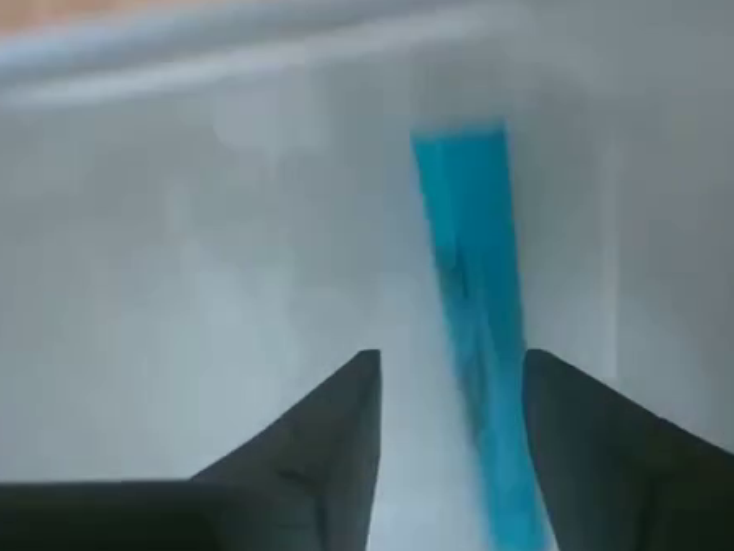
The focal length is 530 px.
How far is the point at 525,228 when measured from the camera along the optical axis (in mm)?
127

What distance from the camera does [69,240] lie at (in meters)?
0.130

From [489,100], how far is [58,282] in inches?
4.39

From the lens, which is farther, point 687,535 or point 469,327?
point 469,327

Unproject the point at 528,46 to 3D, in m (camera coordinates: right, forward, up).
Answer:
(0.035, 0.111, 0.049)

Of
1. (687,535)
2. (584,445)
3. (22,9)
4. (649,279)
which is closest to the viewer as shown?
(687,535)

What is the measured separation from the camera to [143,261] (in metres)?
0.132

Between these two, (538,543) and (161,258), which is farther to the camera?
(538,543)

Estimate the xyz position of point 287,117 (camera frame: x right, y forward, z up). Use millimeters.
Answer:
(-17, 117, 34)

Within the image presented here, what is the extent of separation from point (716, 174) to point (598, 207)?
29 mm

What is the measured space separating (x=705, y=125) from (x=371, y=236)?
81mm

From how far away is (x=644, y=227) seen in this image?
0.414 feet

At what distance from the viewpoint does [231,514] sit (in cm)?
3.5

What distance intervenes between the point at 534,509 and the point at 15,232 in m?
0.157

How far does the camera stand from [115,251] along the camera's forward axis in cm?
13.1

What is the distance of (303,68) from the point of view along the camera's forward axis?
11.3 cm

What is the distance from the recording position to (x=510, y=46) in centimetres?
11.1

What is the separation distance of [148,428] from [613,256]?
0.438ft

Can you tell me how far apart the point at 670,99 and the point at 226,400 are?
133 millimetres

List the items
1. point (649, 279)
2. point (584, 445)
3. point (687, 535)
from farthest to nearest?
point (649, 279)
point (584, 445)
point (687, 535)

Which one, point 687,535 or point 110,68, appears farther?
point 110,68

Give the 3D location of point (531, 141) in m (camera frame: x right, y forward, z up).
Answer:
(0.038, 0.119, 0.030)

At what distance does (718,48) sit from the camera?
0.110 meters
